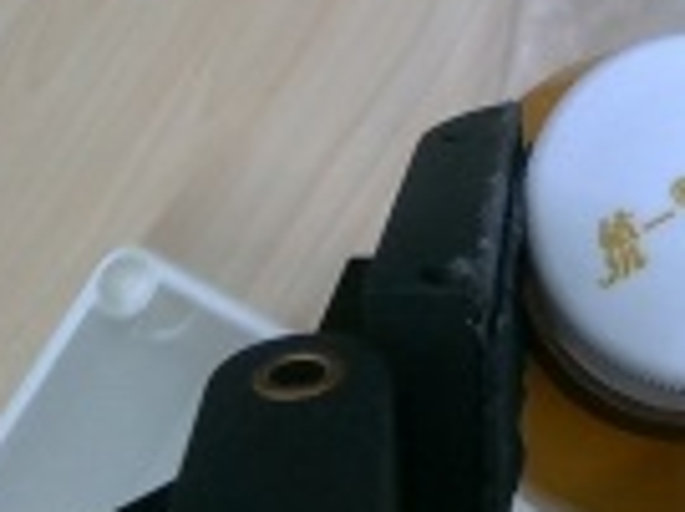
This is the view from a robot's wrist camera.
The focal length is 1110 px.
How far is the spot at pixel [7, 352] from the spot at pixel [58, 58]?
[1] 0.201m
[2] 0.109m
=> 2
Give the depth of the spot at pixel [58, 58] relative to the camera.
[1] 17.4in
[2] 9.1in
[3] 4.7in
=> 1
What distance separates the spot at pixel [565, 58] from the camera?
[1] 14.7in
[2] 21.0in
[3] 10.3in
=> 1
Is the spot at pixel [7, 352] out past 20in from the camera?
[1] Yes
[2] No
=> 2
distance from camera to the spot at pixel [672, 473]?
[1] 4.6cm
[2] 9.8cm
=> 2
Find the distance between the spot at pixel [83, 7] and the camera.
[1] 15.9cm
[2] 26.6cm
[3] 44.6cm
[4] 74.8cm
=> 3
